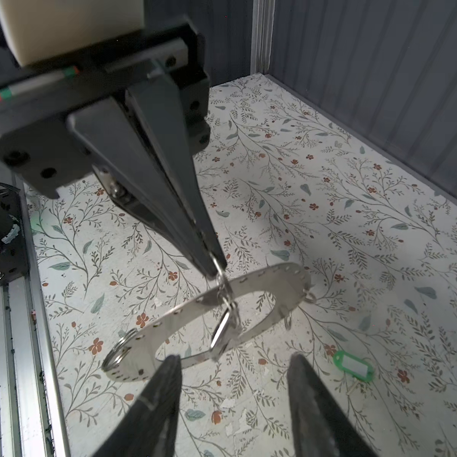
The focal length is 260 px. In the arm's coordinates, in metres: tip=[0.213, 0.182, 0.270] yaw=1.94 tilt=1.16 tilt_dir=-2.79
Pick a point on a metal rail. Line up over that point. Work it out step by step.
Metal rail: at (15, 317)
Where the gripper would land: (228, 425)
Offset right in the image ~ -0.309 m
Offset up in the image ~ 0.122 m
Image right, in the arm's axes = (cos(yaw), sin(yaw)) = (cos(1.94), sin(1.94)) = (-0.361, 0.933)
Image up, in the arm's axes = (-sin(yaw), cos(yaw)) = (-0.933, -0.361)
Move = offset right * image right + offset up * image up = -0.309 * (-0.361, 0.933) + 0.122 * (-0.933, -0.361) = (-0.002, -0.332) m
New position = tip + move = (0.213, 0.182) + (-0.002, -0.332) = (0.211, -0.150) m
Length of the move = sqrt((-0.002)**2 + (-0.332)**2) = 0.332 m
Lined up before the move (within 0.02 m)? 0.332 >= 0.02, so no
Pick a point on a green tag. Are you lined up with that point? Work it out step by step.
Green tag: at (352, 366)
Where the gripper would land: (228, 425)
Offset right in the image ~ 0.159 m
Offset up in the image ~ 0.054 m
Image right, in the arm's axes = (cos(yaw), sin(yaw)) = (cos(1.94), sin(1.94)) = (-0.361, 0.933)
Image up, in the arm's axes = (-sin(yaw), cos(yaw)) = (-0.933, -0.361)
Move = offset right * image right + offset up * image up = 0.159 * (-0.361, 0.933) + 0.054 * (-0.933, -0.361) = (-0.108, 0.129) m
New position = tip + move = (0.213, 0.182) + (-0.108, 0.129) = (0.105, 0.311) m
Length of the move = sqrt((-0.108)**2 + 0.129**2) = 0.168 m
Lined up (within 0.02 m)? 0.168 >= 0.02, so no
